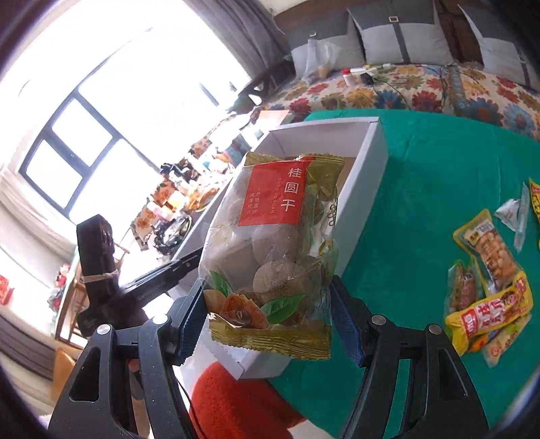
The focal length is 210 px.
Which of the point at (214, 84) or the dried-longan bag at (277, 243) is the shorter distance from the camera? The dried-longan bag at (277, 243).
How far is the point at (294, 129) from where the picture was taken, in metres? 0.482 m.
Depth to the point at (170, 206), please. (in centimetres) 93.7 cm.
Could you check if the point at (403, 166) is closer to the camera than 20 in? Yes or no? Yes.
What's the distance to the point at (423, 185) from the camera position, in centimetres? 30.7 cm.
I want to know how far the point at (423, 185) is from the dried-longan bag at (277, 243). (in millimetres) 370 mm.
